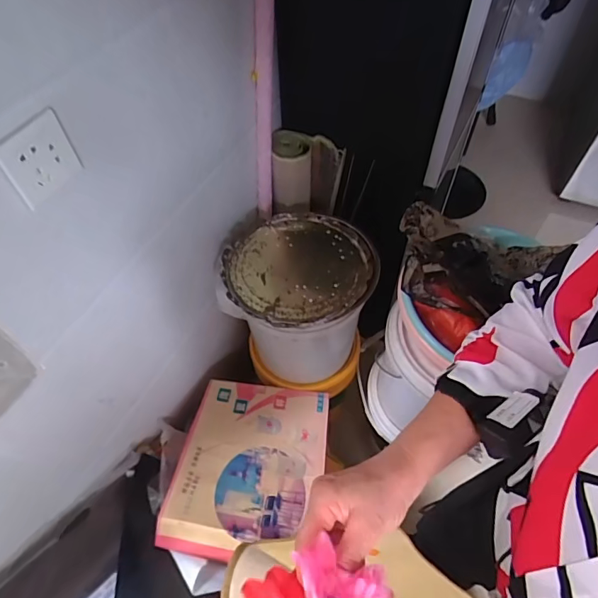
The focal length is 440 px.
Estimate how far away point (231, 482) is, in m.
0.950
